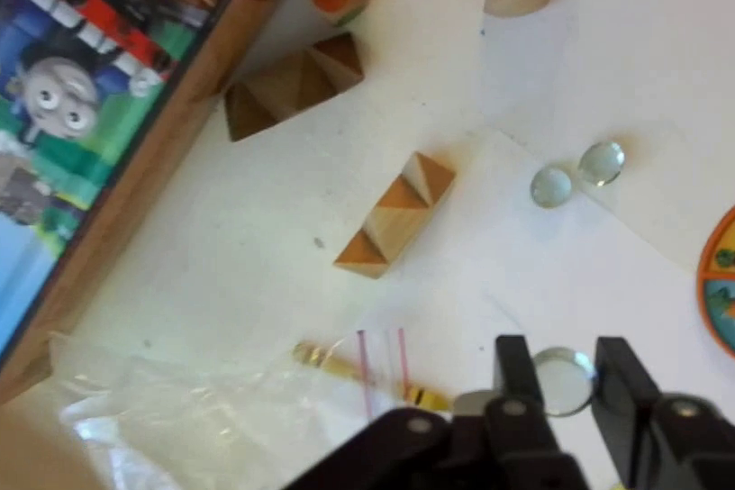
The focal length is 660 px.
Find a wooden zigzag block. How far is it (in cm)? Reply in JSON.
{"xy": [399, 216], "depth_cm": 28.5}
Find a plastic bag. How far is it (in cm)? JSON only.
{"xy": [199, 440], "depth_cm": 28.5}
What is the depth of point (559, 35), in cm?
27.5
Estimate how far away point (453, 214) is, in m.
0.303
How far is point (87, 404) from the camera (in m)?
0.268
